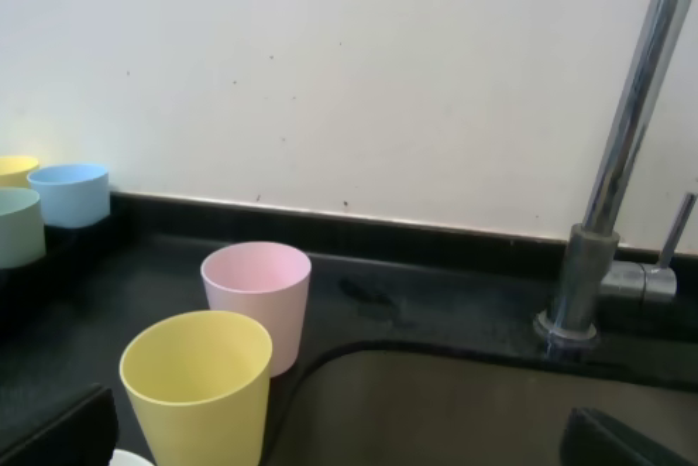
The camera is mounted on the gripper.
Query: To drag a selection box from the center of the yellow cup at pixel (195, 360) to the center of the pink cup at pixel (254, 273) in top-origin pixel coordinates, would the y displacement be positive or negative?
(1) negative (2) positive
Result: 1
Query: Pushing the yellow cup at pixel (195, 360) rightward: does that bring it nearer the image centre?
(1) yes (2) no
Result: 1
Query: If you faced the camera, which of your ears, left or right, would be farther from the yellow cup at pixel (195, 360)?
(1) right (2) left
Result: 2
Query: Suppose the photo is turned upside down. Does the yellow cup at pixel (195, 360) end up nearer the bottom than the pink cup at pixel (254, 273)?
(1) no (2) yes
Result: 1
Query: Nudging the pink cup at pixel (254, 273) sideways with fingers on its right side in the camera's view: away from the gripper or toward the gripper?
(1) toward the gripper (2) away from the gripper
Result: 2
